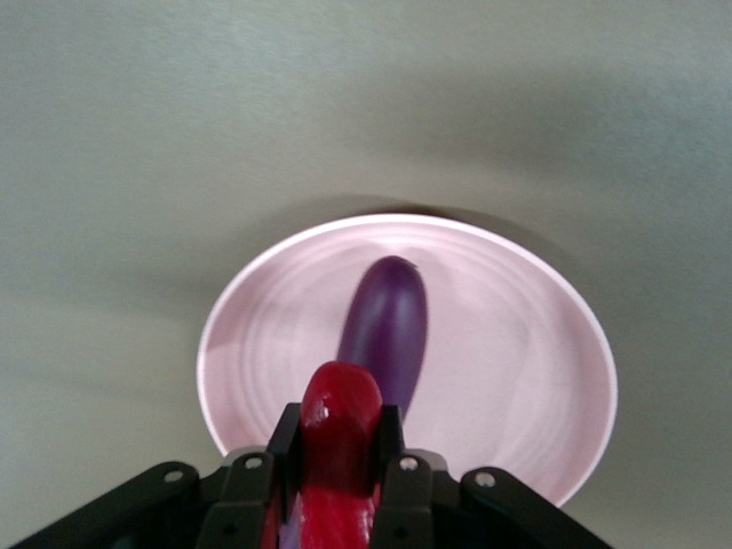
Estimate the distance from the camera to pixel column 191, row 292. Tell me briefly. Maybe 0.228 metres.
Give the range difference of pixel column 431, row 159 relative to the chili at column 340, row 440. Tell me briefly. by 0.056 metres
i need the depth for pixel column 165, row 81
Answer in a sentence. It's about 0.188 metres away.
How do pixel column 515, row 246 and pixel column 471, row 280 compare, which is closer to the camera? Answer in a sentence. The closer one is pixel column 515, row 246.
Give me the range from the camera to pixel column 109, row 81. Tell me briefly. Estimated at 0.191 metres.
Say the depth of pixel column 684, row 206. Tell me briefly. Approximately 0.184 metres.
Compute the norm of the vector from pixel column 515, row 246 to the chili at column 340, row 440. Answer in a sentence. It comes to 0.098 metres.
